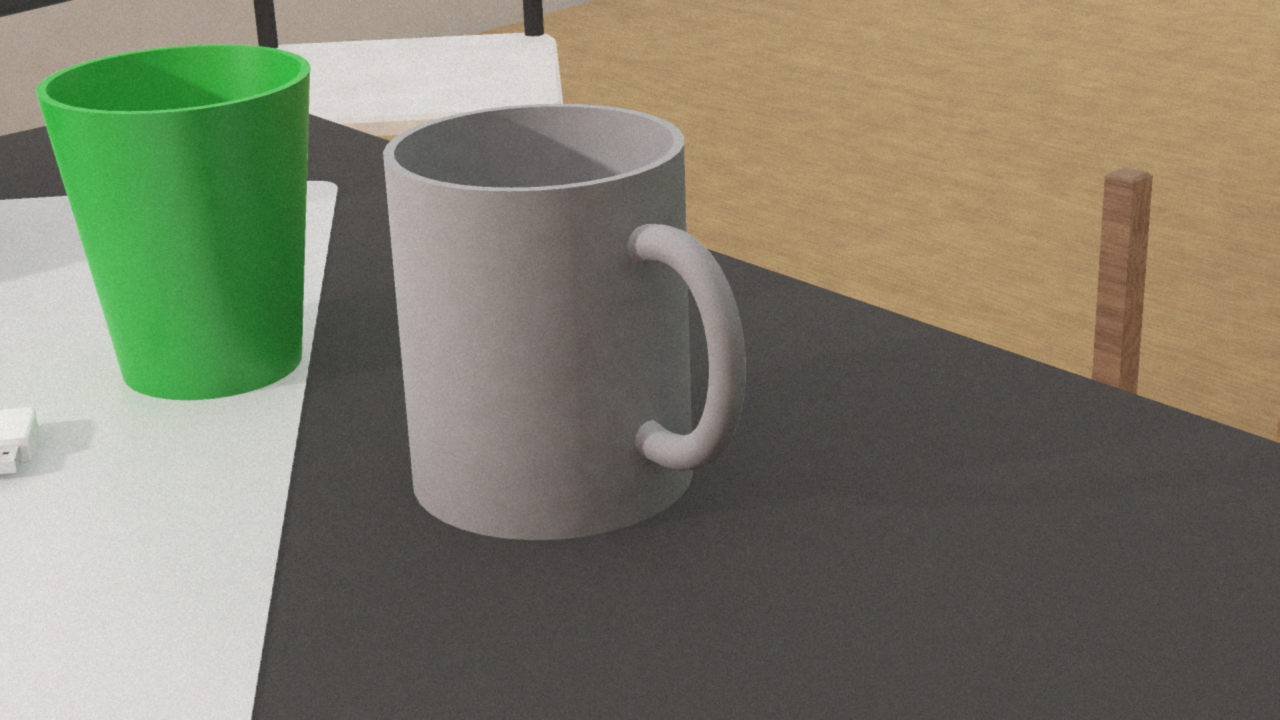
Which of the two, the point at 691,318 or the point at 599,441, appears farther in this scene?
the point at 691,318

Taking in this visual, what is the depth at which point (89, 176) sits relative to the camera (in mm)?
609

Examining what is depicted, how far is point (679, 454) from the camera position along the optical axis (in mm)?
531

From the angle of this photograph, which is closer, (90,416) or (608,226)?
(608,226)

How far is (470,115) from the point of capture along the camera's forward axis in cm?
57.6

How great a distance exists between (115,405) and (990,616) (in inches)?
12.10

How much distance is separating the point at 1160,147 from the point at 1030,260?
0.701 metres

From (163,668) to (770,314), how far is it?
287 mm

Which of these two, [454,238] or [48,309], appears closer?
[454,238]

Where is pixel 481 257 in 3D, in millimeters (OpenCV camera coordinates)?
(-43, -28, 515)

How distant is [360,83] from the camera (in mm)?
2534

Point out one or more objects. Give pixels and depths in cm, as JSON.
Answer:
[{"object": "cup", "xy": [190, 209], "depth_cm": 60.9}]

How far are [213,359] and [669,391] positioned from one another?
0.570ft

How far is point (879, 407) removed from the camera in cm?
62.1

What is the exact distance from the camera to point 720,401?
513mm

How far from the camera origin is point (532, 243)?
51.1cm

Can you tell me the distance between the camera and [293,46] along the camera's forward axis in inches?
107.85

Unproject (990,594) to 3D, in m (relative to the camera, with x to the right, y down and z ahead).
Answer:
(0.093, 0.062, 0.510)
